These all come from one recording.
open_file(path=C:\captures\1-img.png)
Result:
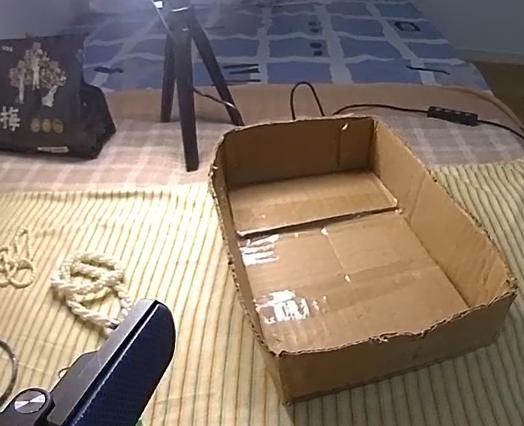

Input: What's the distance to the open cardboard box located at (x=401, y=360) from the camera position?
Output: 26.6 centimeters.
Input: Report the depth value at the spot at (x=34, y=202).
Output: 46.7 centimeters.
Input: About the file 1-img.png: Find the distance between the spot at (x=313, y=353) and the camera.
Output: 23.7 centimeters.
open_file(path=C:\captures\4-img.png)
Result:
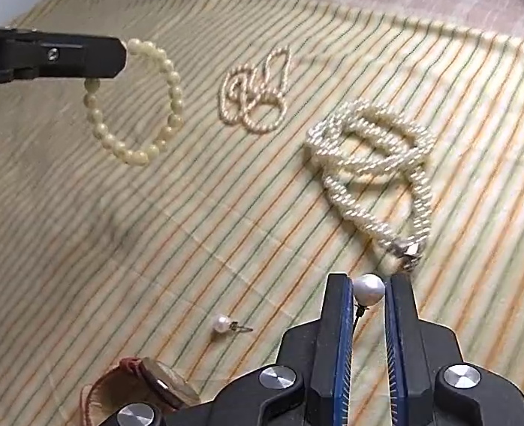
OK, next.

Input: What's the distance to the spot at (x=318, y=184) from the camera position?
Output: 23.8 centimeters.
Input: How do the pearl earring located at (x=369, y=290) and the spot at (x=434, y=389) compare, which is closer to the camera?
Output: The spot at (x=434, y=389).
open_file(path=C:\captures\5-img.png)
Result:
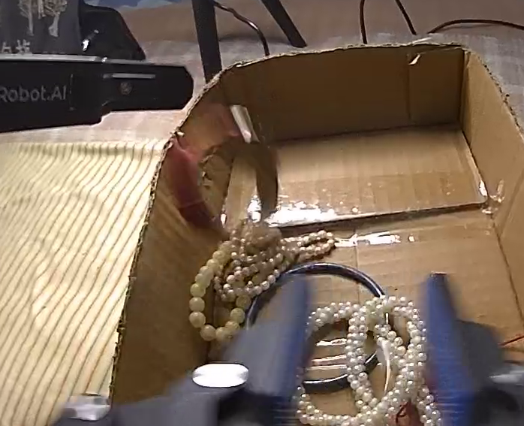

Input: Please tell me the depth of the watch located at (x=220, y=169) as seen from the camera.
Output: 29.1 centimeters.
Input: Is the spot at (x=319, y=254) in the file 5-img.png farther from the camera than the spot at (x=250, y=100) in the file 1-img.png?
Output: No.
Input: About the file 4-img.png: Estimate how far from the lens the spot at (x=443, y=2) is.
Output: 30.8 centimeters.
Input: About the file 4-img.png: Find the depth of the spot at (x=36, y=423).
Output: 20.5 centimeters.
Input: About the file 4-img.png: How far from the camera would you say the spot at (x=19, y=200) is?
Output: 29.9 centimeters.
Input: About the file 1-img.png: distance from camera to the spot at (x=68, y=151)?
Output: 53.5 centimeters.
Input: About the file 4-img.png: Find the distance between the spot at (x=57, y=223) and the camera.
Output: 27.7 centimeters.
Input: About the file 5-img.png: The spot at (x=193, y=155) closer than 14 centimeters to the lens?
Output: No.
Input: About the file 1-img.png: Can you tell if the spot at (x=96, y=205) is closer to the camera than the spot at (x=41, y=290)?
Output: No.
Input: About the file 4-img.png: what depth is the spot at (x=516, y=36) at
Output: 27.0 centimeters.
